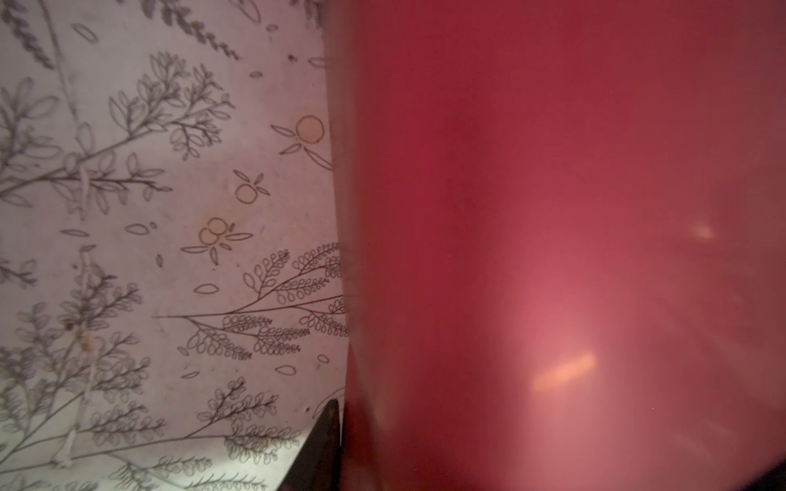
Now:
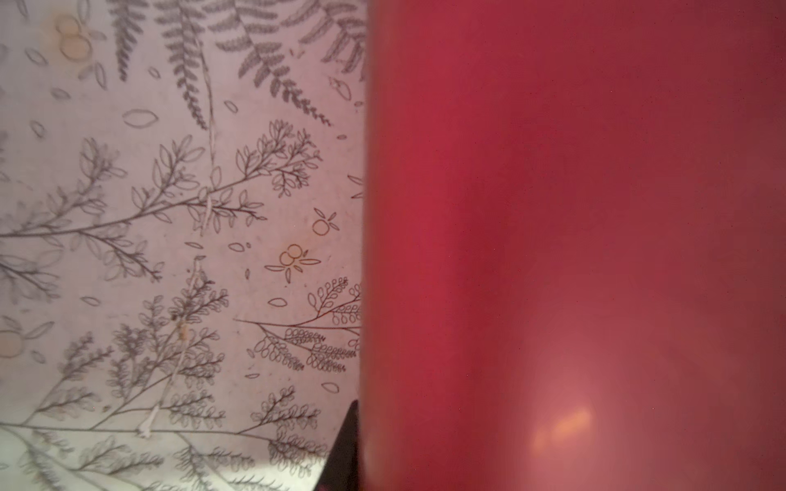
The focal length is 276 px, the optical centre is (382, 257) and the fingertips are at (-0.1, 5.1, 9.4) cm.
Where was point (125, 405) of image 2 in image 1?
[28, 438]
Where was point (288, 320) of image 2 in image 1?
[224, 307]
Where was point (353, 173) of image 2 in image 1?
[277, 122]
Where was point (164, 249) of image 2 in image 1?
[30, 243]
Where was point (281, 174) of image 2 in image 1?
[180, 129]
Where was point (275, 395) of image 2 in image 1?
[222, 390]
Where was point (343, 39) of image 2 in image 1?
out of view
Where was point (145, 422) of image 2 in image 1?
[61, 451]
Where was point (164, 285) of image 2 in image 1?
[44, 289]
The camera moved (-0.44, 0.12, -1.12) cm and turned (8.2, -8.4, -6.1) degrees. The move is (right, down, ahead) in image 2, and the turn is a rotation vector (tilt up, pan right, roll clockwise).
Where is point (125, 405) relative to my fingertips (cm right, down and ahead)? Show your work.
In image 1: (28, 438)
Lens distortion: small
Without the rotation = (28, 438) rotated by (-8.2, 8.4, 6.1) degrees = (77, 428)
Shift in x = 77 − 125 = -48 px
Pixels from centre = 77 − 382 = -305 px
Depth = (focal length × move right − pixels from centre × move ahead) / shift = (276 × (-0.44) − (-305) × (-1.12)) / (-48) = (-121.44 − 341.6) / (-48) = -463.04 / (-48) = 9.6 cm
Right of the camera ≈ -9.0 cm
Down from the camera ≈ 4.8 cm
Offset = (right, down, depth) − fingertips = (-9.0, 4.8, 9.6) − (-0.1, 5.1, 9.4) = (-8.9, -0.3, 0.2) cm
Between the fingers? no
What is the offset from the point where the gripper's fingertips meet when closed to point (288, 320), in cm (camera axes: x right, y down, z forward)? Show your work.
In image 1: (224, 307)
Lens distortion: small
Without the rotation = (224, 307) rotated by (-8.2, 8.4, 6.1) degrees = (264, 329)
Shift in x = 264 − 288 = -24 px
Pixels from centre = 264 − 382 = -118 px
Depth = (focal length × move right − pixels from centre × move ahead) / shift = (276 × (-0.44) − (-118) × (-1.12)) / (-24) = (-121.44 − 132.16) / (-24) = -253.6 / (-24) = 10.6 cm
Right of the camera ≈ -3.5 cm
Down from the camera ≈ 2.2 cm
Offset = (right, down, depth) − fingertips = (-3.5, 2.2, 10.6) − (-0.1, 5.1, 9.4) = (-3.4, -2.9, 1.2) cm
Between the fingers? no
